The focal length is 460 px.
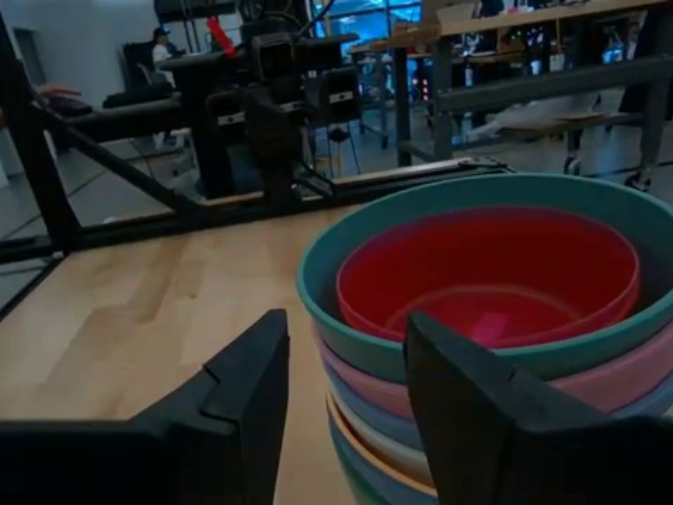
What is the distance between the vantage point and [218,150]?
3.466ft

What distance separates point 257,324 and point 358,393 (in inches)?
3.52

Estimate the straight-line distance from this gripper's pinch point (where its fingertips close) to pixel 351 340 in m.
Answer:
0.052

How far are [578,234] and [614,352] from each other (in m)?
0.092

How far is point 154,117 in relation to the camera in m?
1.005

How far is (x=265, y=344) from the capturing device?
0.085 m

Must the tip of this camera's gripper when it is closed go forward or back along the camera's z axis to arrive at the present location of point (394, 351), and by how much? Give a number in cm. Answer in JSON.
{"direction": "forward", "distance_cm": 4.1}

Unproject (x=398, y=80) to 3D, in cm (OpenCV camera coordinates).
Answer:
(35.8, -100.0, 270.4)

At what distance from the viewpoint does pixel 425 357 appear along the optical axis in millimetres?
89

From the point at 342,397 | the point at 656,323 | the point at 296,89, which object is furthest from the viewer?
the point at 296,89

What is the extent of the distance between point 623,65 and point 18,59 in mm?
2940

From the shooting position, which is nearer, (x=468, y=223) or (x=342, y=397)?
(x=342, y=397)

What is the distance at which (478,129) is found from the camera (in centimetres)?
293.4

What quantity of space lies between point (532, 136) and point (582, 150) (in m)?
0.810

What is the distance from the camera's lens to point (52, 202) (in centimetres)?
67.6

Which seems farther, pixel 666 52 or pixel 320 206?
pixel 666 52

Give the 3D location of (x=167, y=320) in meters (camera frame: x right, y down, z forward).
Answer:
(-0.182, 0.073, 0.479)

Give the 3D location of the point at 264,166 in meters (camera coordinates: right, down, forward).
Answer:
(-0.116, -0.138, 0.726)

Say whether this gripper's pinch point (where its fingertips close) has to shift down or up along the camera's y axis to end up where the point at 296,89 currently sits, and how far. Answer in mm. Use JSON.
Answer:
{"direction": "up", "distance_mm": 220}

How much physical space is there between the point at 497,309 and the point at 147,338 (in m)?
0.347

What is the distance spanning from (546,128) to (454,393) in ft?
10.362

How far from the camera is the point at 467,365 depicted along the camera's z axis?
7.8cm

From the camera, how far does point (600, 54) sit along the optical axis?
9.016 ft

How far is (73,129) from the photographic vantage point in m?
0.654

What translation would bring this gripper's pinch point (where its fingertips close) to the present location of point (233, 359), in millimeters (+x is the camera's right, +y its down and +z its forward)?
(-19, 0, -31)

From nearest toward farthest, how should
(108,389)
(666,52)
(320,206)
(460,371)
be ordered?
(460,371) → (108,389) → (320,206) → (666,52)

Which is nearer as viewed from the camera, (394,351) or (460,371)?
(460,371)
